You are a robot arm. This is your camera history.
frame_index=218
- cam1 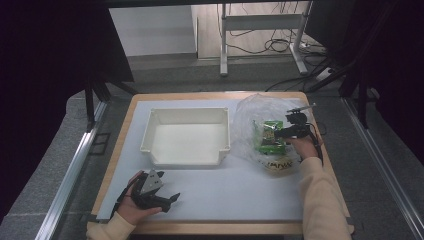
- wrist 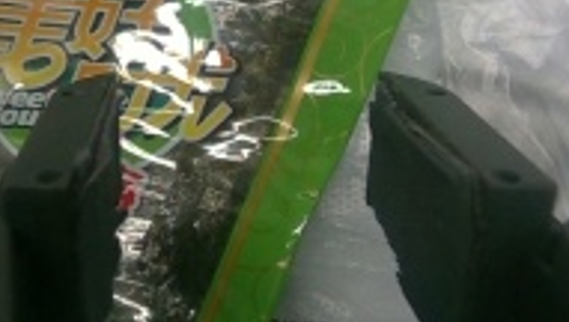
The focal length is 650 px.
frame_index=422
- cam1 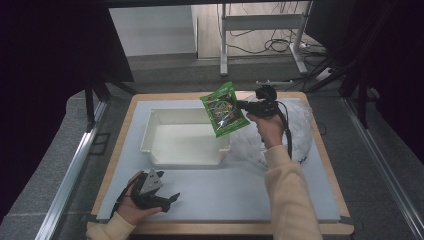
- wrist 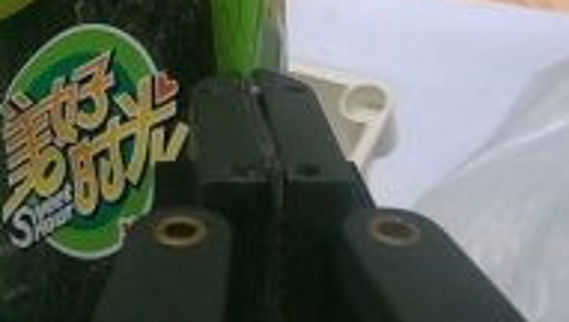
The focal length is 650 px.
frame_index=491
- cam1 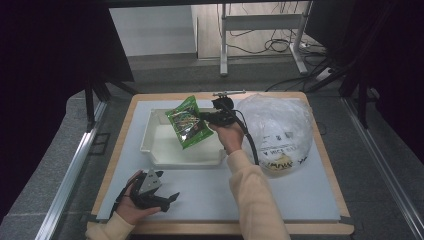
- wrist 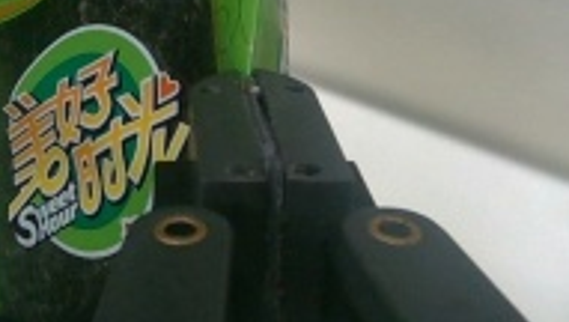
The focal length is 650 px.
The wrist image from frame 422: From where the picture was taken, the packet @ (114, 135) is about 13.8 cm away.
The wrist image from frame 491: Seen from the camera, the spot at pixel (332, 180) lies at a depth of 8.2 cm.
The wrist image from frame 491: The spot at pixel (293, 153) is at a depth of 8.6 cm.
